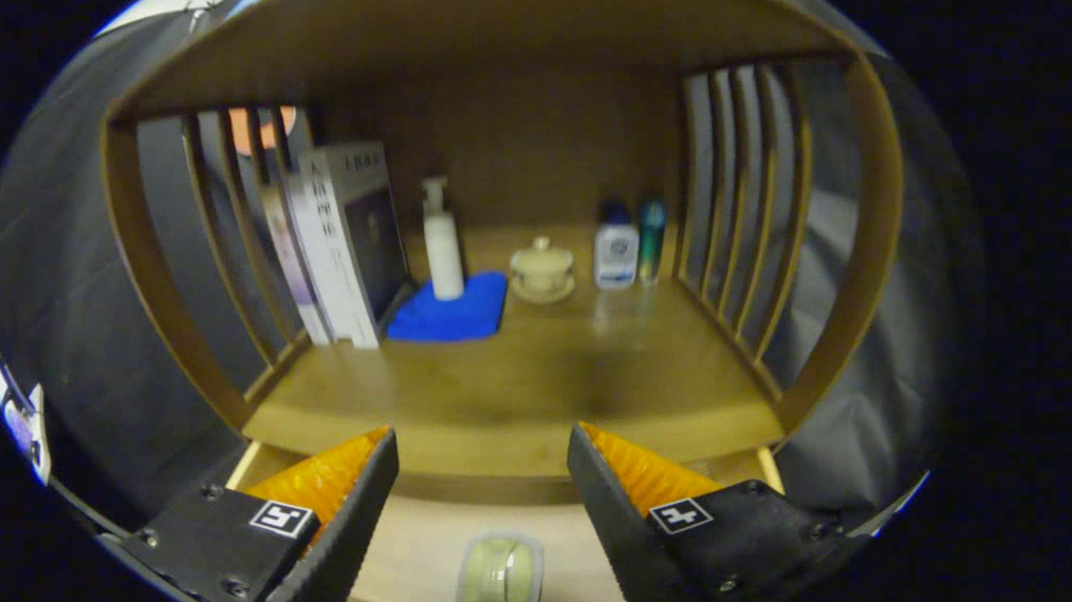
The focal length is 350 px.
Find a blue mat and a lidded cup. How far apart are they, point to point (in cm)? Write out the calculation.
Blue mat: pixel (451, 311), depth ≈ 45.7 cm
Lidded cup: pixel (541, 269), depth ≈ 44.0 cm
Gap across the image ≈ 13.2 cm
Depth gap = 45.7 - 44.0 = 1.7 cm
Straight-line distance = √(gap across the image² + depth gap²) = √(13.2² + 1.7²) = 13.3 cm
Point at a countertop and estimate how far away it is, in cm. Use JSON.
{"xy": [520, 388], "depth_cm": 33.0}
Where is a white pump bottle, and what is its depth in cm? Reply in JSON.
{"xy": [442, 242], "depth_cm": 46.0}
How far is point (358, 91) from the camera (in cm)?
36.8
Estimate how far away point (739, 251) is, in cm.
31.4
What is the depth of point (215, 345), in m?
0.898
